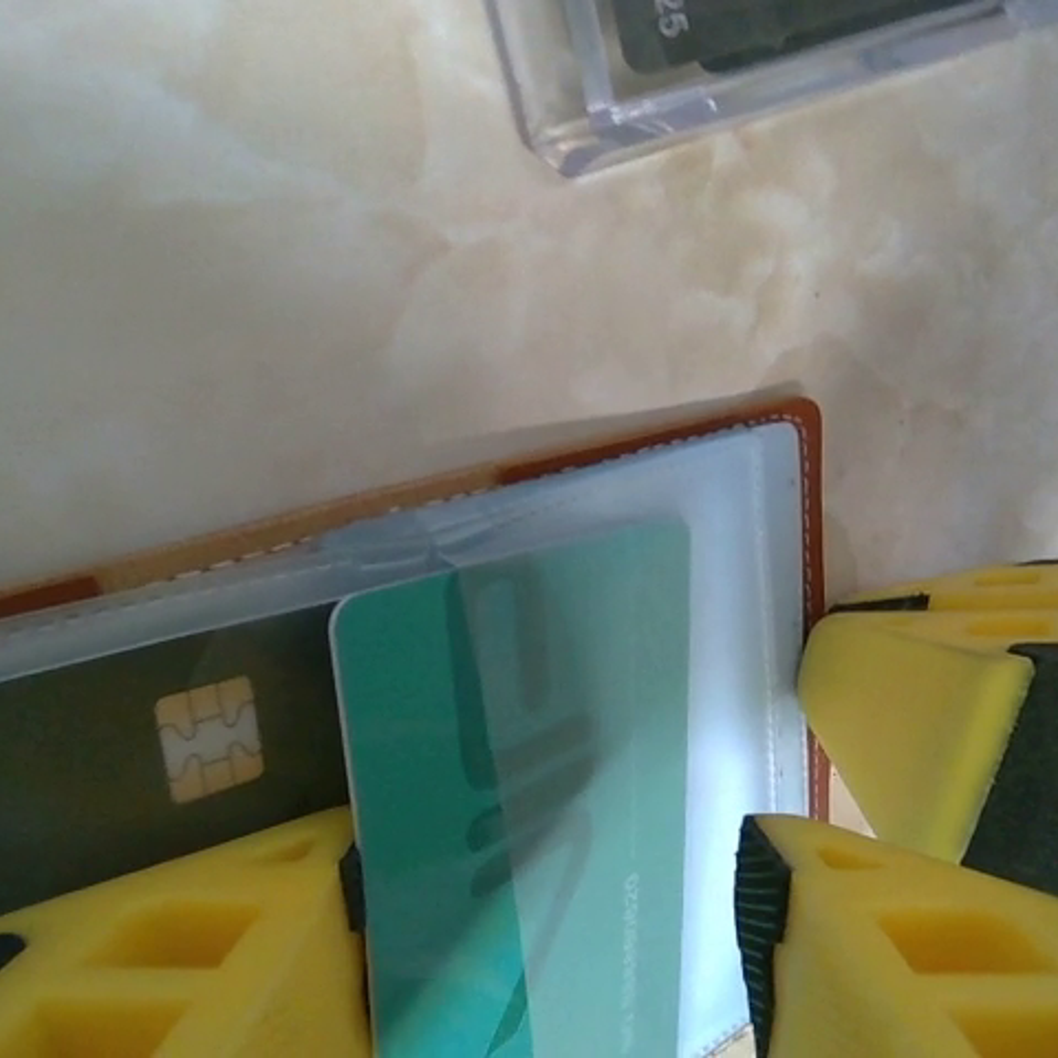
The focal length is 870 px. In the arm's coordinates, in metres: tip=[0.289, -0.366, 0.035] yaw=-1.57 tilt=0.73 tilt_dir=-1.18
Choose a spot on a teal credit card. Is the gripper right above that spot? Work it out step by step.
Teal credit card: at (512, 688)
Where the gripper would land: (548, 838)
Offset right in the image ≈ -0.005 m
Offset up in the image ≈ 0.019 m
Image right, in the arm's axes = (cos(yaw), sin(yaw)) = (cos(-1.57), sin(-1.57)) = (0.001, -1.000)
Image up, in the arm's axes = (-sin(yaw), cos(yaw)) = (1.000, 0.001)
Move = offset right × image right + offset up × image up = -0.005 × (0.001, -1.000) + 0.019 × (1.000, 0.001) = (0.019, 0.005) m
New position = tip + move = (0.289, -0.366) + (0.019, 0.005) = (0.308, -0.361) m
Length of the move = √(0.019² + 0.005²) = 0.01965 m
Lined up (within 0.02 m)? 0.01965 < 0.02, so yes
